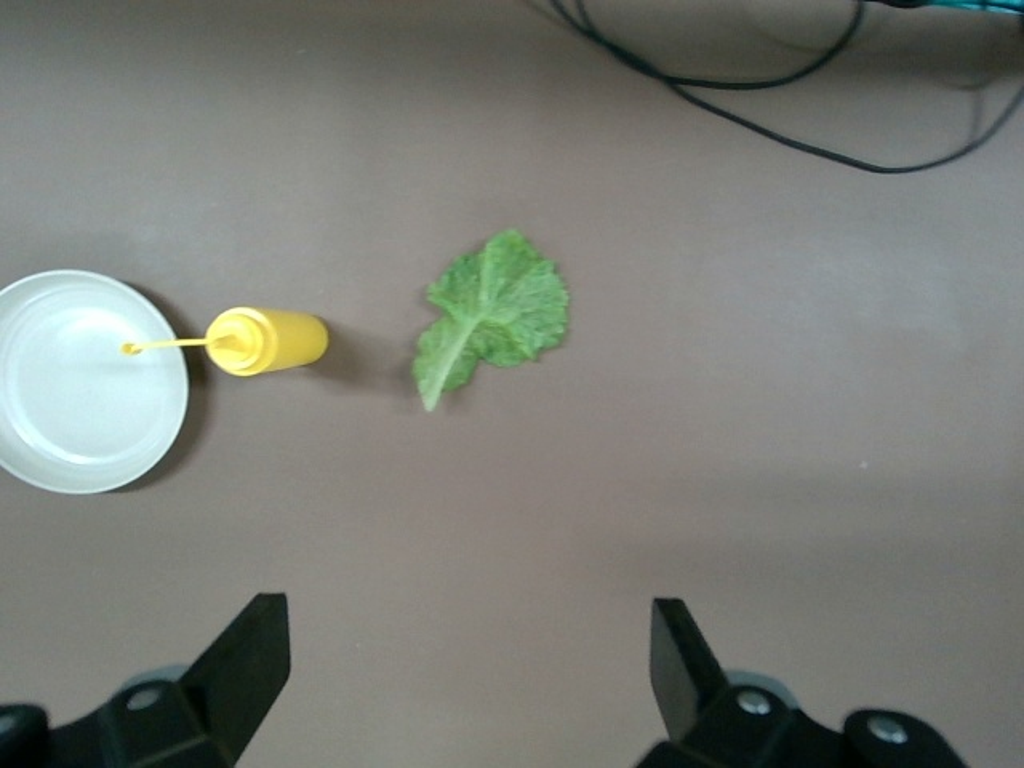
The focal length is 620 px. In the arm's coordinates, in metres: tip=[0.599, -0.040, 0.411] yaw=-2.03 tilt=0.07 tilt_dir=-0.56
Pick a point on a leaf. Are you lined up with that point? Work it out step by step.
Leaf: at (503, 296)
Where the gripper would land: (497, 429)
Gap right in the picture ≈ 0.007 m
Gap up in the picture ≈ 0.122 m
Picture right, in the arm's axes = (cos(yaw), sin(yaw)) = (cos(-2.03), sin(-2.03)) = (-0.443, -0.896)
Picture up, in the arm's axes = (-sin(yaw), cos(yaw)) = (0.896, -0.443)
Move = gap right × picture right + gap up × picture up = 0.007 × (-0.443, -0.896) + 0.122 × (0.896, -0.443) = (0.106, -0.060) m
Goal = tip + move = (0.599, -0.040) + (0.106, -0.060) = (0.705, -0.100) m
Distance to move = √(0.106² + (-0.060)²) = 0.122 m
Lined up (within 0.02 m)? 0.122 ≥ 0.02, so no
